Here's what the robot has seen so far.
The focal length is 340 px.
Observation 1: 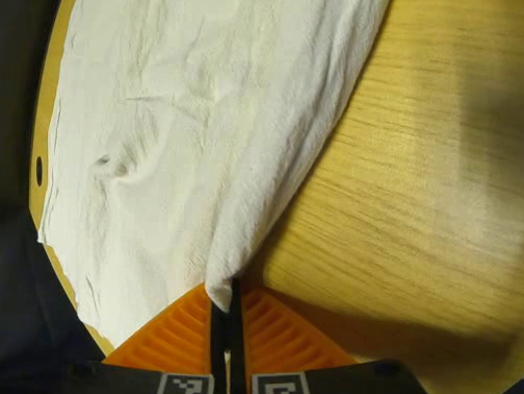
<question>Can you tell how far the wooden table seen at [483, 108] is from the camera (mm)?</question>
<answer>About 74 millimetres.</answer>
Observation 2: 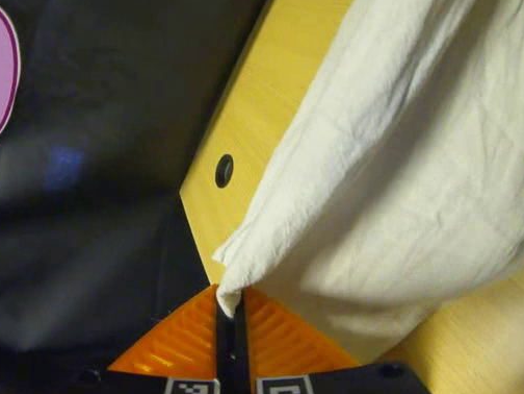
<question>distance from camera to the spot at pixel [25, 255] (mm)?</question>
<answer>About 460 millimetres.</answer>
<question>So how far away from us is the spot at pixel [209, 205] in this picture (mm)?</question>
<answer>About 525 millimetres.</answer>
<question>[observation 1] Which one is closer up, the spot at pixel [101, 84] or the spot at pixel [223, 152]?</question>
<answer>The spot at pixel [223, 152].</answer>
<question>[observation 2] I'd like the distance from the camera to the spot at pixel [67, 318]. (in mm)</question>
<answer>About 517 millimetres.</answer>
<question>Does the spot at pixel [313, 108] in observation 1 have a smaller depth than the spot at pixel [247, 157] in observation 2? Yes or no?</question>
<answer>Yes.</answer>
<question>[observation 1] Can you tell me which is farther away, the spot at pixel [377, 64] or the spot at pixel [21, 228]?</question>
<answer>The spot at pixel [21, 228].</answer>
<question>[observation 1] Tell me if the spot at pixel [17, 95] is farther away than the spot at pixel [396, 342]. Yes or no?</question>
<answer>Yes.</answer>
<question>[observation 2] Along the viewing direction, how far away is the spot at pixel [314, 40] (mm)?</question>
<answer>About 375 millimetres.</answer>
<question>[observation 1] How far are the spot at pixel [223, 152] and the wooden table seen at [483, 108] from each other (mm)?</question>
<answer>About 103 millimetres.</answer>
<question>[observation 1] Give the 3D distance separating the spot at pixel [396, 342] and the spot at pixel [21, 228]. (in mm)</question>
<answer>About 674 millimetres.</answer>
